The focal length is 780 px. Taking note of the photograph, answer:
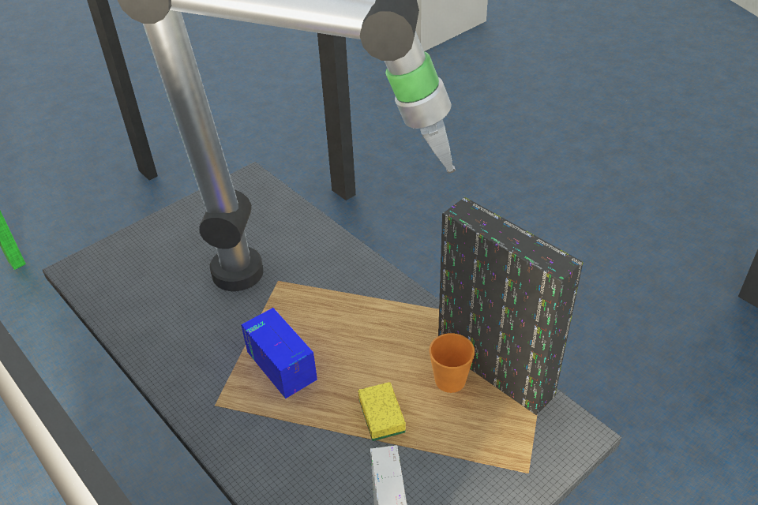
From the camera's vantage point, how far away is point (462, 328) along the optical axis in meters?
1.300

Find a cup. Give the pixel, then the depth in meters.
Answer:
[451, 356], 1.333 meters

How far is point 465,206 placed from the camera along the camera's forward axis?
3.882 ft

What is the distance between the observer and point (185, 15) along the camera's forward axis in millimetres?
4221

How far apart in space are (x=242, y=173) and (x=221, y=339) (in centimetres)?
49.8

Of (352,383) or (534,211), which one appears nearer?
(352,383)

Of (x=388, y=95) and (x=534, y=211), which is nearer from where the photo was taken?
(x=534, y=211)

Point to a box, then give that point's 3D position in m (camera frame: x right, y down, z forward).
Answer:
(279,352), at (-0.165, 0.167, 1.294)

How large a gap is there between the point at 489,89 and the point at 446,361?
246.0 cm

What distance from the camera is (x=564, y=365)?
240.5 centimetres

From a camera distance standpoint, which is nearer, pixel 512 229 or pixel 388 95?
pixel 512 229

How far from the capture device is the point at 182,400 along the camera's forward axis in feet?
4.342

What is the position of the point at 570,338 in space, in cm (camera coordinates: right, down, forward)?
(61.3, 27.7, 248.2)

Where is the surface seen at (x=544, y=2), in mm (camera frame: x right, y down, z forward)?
(895, -1352, 4199)

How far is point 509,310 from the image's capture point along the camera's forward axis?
1179 mm

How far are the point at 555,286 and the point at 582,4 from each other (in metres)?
3.496

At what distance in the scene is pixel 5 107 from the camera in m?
3.592

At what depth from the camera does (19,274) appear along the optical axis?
2.778 metres

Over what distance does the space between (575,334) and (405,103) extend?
151.9 centimetres
